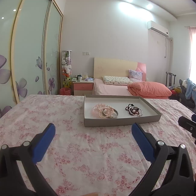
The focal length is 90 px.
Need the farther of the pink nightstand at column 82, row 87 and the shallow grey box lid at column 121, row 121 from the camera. The pink nightstand is further.
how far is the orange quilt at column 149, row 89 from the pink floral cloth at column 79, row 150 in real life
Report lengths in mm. About 1356 millimeters.
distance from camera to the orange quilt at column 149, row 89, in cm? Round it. 124 centimeters, roughly.
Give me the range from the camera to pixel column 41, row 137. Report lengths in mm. Somewhere near 72 millimeters.
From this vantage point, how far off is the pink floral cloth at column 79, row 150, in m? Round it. Roughly 0.21 meters.
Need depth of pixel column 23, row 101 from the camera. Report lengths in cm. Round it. The depth is 41 centimeters.
